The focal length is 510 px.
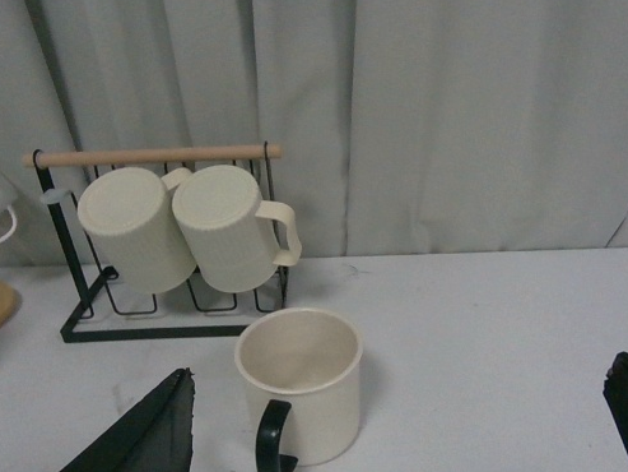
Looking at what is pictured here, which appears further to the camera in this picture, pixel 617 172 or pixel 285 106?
pixel 617 172

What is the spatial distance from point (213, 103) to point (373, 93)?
0.530ft

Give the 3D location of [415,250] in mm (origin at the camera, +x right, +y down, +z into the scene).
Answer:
(130, 19, 642)

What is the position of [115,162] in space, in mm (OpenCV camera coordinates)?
(-188, -69, 493)

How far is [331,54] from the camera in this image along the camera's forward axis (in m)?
0.502

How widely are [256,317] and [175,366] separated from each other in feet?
0.317

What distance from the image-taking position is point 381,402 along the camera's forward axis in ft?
1.415

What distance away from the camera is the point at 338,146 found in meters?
0.554

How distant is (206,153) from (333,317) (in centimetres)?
20.2

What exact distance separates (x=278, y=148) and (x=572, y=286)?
372 millimetres

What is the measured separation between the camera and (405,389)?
1.456 ft

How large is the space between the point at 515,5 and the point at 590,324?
32.7 cm

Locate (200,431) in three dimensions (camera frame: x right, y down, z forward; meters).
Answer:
(-0.093, 0.161, 0.415)

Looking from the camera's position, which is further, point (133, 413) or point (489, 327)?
point (489, 327)

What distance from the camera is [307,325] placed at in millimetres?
415

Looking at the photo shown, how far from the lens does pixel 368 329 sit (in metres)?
0.518

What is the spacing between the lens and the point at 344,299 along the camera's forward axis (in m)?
0.567

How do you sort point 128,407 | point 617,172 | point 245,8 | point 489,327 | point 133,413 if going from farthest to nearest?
point 617,172, point 489,327, point 245,8, point 128,407, point 133,413

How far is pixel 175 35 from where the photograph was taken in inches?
19.00

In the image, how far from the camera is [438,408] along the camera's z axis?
0.421 metres

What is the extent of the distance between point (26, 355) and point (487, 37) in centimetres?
55.4

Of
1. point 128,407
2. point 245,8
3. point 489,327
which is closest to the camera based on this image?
point 128,407
